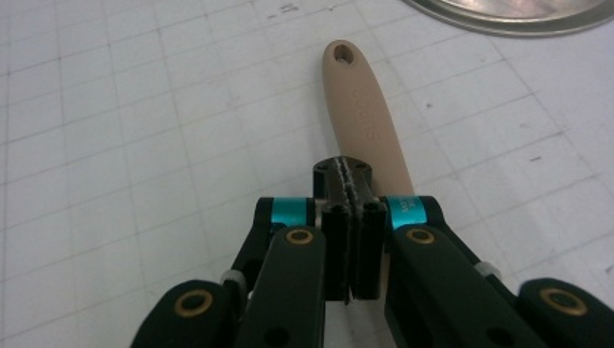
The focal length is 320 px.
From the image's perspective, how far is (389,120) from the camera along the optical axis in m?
0.10

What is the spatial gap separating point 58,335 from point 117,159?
0.210 ft

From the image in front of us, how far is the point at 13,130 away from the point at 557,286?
192 millimetres

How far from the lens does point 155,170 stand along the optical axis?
126mm

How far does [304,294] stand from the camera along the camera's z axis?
0.172 feet

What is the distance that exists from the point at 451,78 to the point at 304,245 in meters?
0.11

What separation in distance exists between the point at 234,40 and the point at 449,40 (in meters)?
0.10

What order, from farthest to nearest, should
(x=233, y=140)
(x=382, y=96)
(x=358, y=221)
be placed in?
(x=233, y=140) > (x=382, y=96) > (x=358, y=221)

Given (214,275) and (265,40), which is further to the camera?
(265,40)

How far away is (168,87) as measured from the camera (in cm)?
14.1

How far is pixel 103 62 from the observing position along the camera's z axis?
148 mm

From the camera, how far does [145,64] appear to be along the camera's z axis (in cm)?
14.7

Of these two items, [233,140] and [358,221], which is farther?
[233,140]

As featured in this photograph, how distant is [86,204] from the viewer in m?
0.12

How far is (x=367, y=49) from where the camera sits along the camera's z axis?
0.472 feet

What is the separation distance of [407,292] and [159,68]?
0.14 meters

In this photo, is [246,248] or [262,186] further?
[262,186]

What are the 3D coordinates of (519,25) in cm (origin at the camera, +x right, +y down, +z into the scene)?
(9.4, -6.5, 14.1)

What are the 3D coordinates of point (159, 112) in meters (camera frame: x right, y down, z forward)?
(-0.063, -0.026, 0.136)

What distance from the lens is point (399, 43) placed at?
144 mm

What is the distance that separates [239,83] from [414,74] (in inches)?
2.99

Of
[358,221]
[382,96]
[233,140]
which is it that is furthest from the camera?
[233,140]

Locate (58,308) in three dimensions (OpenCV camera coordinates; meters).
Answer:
(-0.085, 0.046, 0.108)
